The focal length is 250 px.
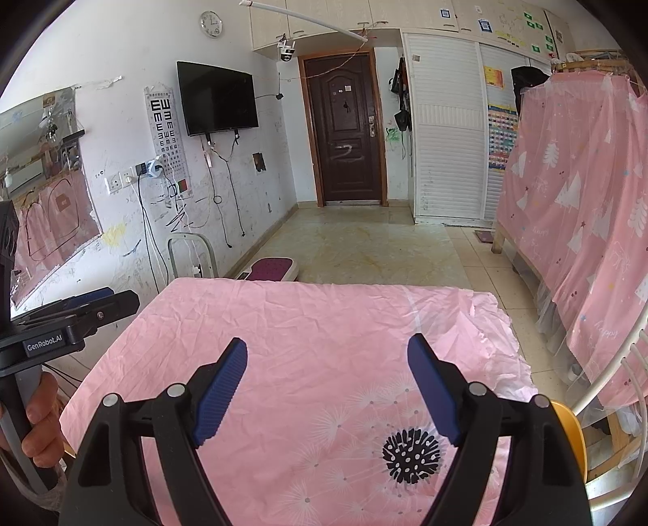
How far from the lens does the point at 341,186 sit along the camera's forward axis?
2.987 m

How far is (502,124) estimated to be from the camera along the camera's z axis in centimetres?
162.2

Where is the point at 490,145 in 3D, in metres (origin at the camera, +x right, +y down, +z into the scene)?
(1.613, -1.279, 1.785)

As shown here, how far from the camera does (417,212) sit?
2.386 meters

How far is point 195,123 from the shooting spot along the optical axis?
1207 mm

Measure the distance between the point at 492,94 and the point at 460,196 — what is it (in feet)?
3.866

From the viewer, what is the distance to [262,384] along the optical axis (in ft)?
0.790

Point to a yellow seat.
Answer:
[571, 429]

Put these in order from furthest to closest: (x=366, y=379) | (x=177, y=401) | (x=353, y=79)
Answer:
(x=353, y=79), (x=366, y=379), (x=177, y=401)

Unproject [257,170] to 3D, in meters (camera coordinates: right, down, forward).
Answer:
(-0.646, -0.998, 2.152)

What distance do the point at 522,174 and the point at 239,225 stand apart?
2.239 m

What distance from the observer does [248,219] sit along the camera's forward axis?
2081 millimetres

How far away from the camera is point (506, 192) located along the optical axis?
4.800ft

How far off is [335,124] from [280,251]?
1723 millimetres

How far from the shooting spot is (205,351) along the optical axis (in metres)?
0.287

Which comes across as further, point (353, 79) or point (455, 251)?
point (353, 79)

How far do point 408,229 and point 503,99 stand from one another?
1.776 metres

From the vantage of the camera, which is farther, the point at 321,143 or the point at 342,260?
the point at 321,143
